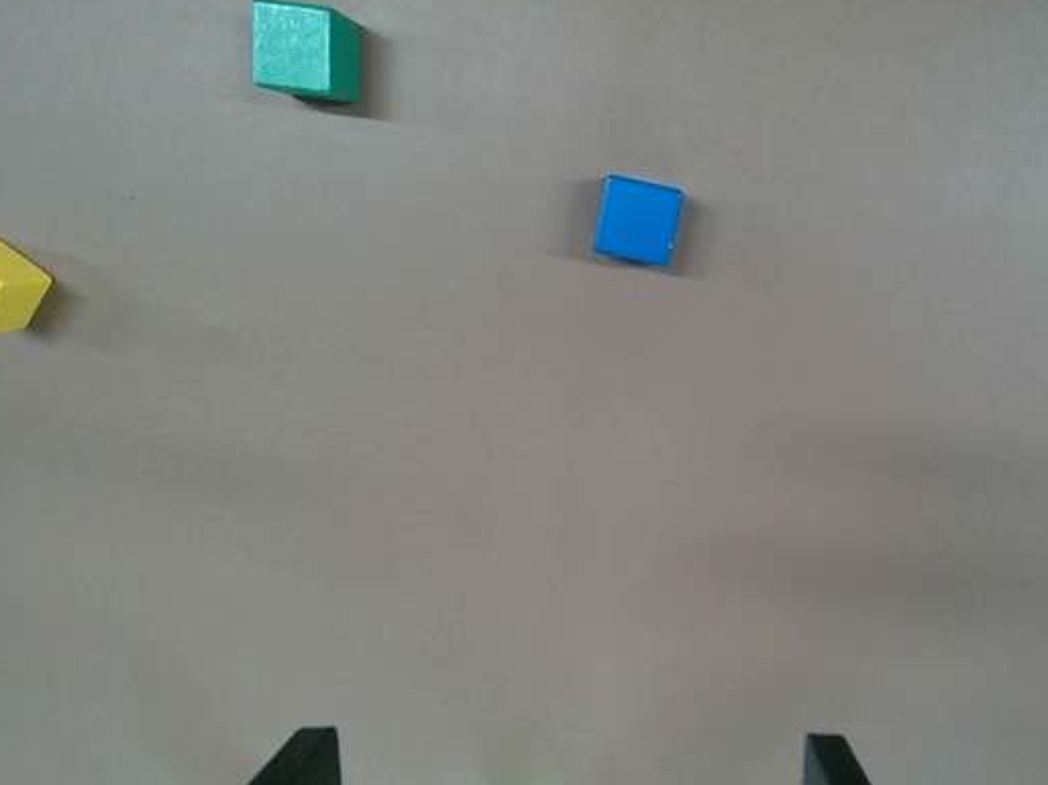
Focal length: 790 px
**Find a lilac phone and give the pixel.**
Not found

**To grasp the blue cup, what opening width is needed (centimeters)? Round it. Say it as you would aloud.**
Not in frame

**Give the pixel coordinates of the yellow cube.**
x=7, y=282

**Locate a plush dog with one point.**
Not in the image

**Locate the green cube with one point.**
x=306, y=49

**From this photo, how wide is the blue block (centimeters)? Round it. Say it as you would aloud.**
Five centimetres

